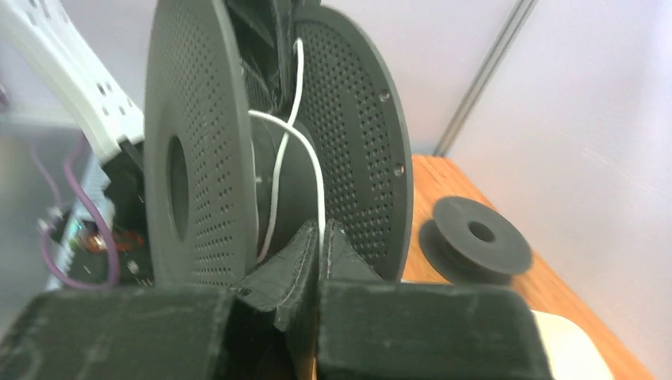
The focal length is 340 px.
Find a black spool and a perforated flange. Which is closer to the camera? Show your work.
Black spool: at (475, 247), depth: about 59.2 cm
Perforated flange: at (351, 115), depth: about 14.5 cm
Compare the depths: 14.5 < 59.2
Closer to the camera: perforated flange
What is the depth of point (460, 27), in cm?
79.3
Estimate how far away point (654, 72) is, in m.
0.584
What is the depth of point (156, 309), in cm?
3.3
